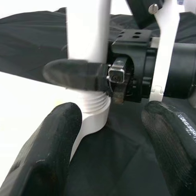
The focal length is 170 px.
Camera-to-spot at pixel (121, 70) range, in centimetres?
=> roughly 11.5 centimetres
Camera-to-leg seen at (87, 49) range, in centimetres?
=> roughly 12.9 centimetres
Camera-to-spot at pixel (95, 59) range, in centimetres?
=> roughly 13.3 centimetres
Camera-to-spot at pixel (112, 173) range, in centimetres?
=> roughly 16.9 centimetres
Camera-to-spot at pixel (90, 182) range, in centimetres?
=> roughly 16.3 centimetres
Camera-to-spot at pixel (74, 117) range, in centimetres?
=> roughly 8.9 centimetres
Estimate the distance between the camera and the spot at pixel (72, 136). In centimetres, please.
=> roughly 8.3 centimetres
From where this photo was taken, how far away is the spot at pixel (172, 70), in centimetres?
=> roughly 12.2 centimetres
